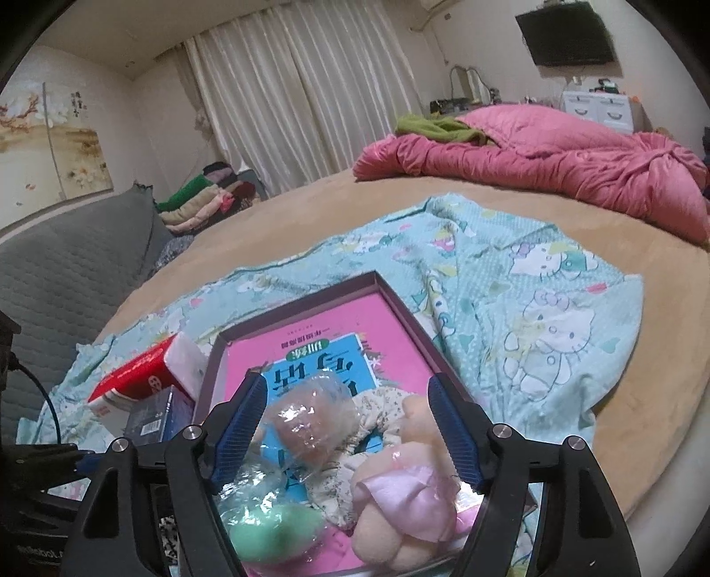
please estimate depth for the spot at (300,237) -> I'd say 676 mm.
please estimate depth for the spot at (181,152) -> I'd say 2110 mm.
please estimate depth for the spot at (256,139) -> I'd say 2258 mm.
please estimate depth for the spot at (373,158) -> I'd say 965 mm.
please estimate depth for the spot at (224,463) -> I'd say 65 mm.
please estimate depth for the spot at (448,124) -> I'd say 846 mm.
